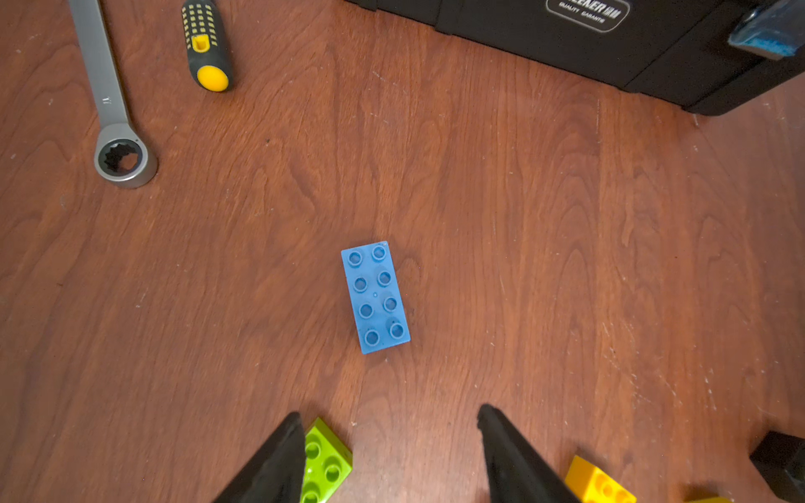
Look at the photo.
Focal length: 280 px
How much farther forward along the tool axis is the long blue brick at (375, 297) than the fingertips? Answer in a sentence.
Along the tool axis, the long blue brick at (375, 297) sits beyond the tool tip by 8.6 centimeters.
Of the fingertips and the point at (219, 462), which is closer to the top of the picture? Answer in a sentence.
The fingertips are closer to the top edge than the point at (219, 462).
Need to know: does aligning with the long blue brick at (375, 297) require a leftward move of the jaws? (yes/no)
yes
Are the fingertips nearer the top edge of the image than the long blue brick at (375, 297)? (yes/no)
No.
